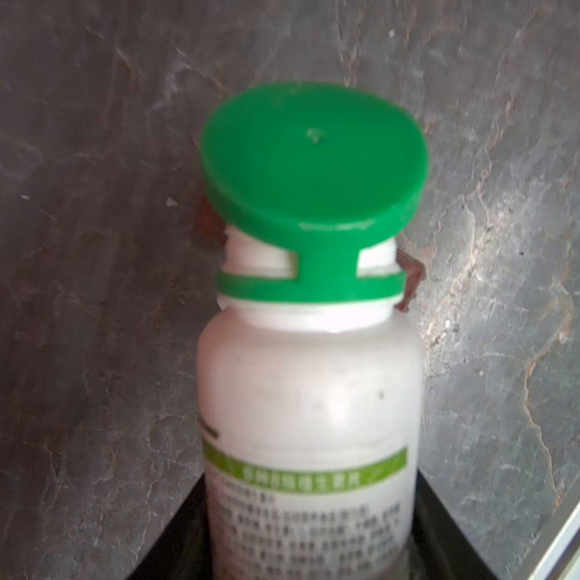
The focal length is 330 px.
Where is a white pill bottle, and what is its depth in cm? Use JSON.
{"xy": [314, 155], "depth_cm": 5.4}
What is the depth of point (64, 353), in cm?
18.8
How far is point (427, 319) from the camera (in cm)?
18.9
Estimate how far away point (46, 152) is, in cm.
17.8
